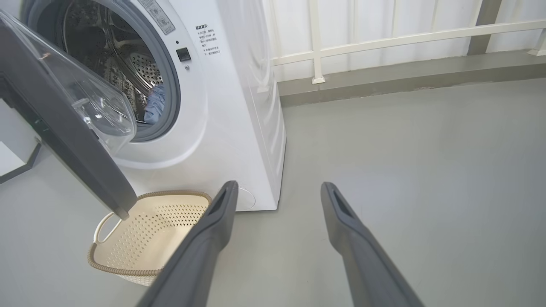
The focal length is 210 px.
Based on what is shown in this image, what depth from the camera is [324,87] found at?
1.150 metres

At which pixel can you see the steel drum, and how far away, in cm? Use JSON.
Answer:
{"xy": [111, 47], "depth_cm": 65.6}

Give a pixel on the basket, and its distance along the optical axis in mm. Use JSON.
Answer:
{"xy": [153, 226], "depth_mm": 636}

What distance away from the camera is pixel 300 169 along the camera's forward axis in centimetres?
75.9

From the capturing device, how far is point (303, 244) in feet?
1.698

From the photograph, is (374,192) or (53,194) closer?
(374,192)

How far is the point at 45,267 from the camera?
63.1 cm

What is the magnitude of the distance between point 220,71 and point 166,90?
0.136 meters

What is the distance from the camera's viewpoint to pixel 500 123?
73.3 cm

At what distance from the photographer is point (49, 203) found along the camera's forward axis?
0.904 meters

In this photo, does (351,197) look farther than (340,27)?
No

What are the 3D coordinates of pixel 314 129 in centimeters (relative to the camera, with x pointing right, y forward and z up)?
(19.2, 96.5, 10.8)

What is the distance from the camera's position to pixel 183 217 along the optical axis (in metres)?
0.625

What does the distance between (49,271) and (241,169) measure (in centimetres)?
71.3

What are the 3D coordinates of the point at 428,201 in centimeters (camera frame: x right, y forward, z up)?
(41.2, 54.2, -13.0)

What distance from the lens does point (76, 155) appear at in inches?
8.74

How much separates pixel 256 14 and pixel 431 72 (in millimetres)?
993

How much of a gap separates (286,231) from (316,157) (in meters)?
0.334

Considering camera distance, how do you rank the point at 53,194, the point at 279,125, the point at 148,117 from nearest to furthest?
the point at 148,117 < the point at 279,125 < the point at 53,194
